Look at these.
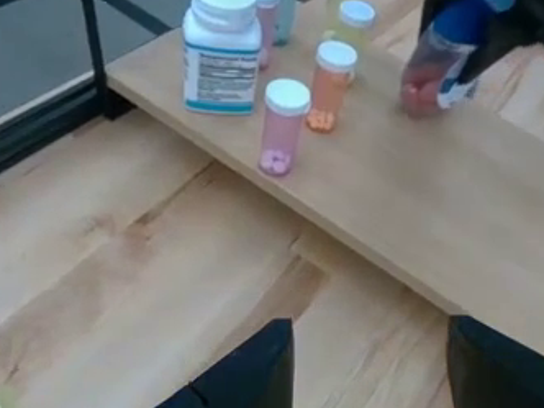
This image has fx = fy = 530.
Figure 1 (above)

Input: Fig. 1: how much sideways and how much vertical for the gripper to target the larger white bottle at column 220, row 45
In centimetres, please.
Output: left by 7.4 centimeters and up by 6.2 centimeters
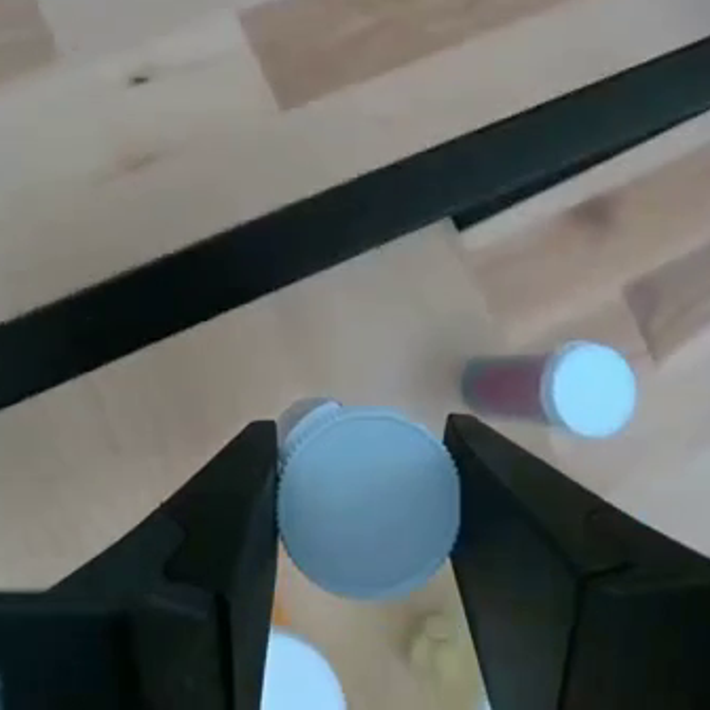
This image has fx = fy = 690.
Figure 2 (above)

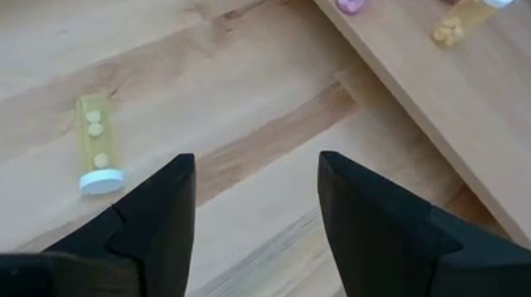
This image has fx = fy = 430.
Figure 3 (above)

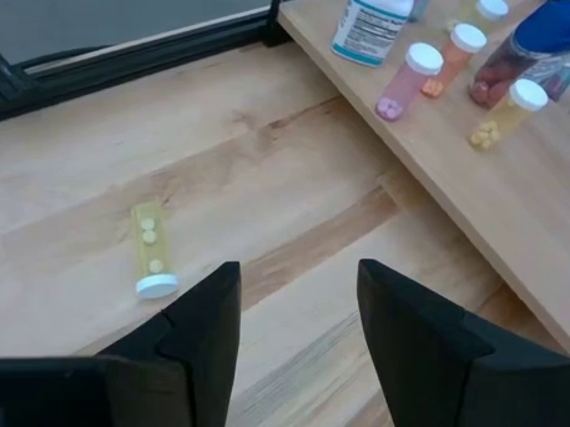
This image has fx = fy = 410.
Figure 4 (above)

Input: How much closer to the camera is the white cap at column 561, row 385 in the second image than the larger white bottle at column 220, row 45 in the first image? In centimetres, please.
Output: 13.7 centimeters
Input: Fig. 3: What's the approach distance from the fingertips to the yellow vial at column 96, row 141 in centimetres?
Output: 16.4 centimeters
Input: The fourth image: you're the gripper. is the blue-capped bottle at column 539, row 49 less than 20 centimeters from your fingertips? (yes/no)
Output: no
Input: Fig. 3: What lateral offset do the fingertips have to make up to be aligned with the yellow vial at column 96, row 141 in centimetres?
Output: left by 9.3 centimeters
